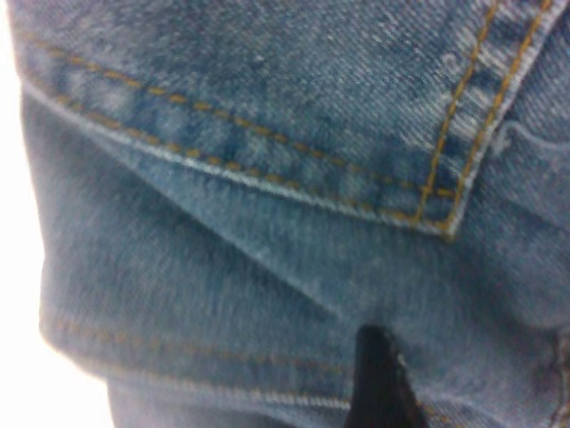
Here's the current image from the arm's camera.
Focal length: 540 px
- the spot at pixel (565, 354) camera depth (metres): 0.124
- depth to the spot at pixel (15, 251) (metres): 0.198
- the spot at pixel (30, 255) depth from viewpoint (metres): 0.197
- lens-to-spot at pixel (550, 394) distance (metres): 0.122
